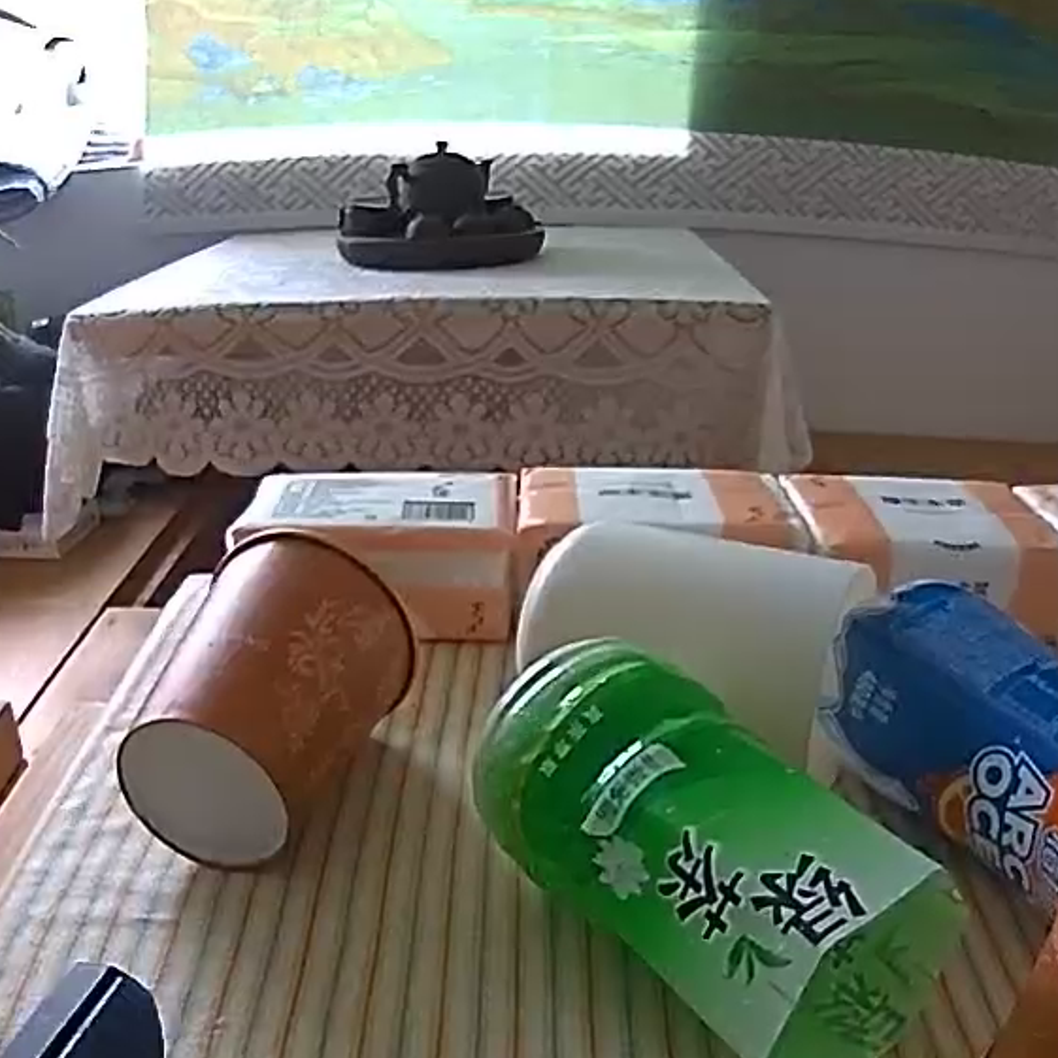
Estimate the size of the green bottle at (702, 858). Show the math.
Actual size ≈ 12.6 cm
Edges: (499, 703), (910, 1016)
Size in the image = sqrt((910 - 499)^2 + (1016 - 703)^2) = 517 px
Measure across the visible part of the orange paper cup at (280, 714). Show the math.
Actual size ≈ 5.9 cm
Edges: (177, 645), (348, 759)
Size in the image = sqrt((348 - 177)^2 + (759 - 645)^2) = 206 px
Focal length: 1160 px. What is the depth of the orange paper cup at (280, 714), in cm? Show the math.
Depth = focal length * actual size / size in the image = 1160 * 5.9 / 206 = 33.2 cm
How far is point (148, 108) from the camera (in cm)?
158.2
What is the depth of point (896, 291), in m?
1.81
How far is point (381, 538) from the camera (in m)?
0.43
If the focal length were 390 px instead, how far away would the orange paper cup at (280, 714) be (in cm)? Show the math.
Depth = focal length * actual size / size in the image = 390 * 5.9 / 206 = 11.2 cm
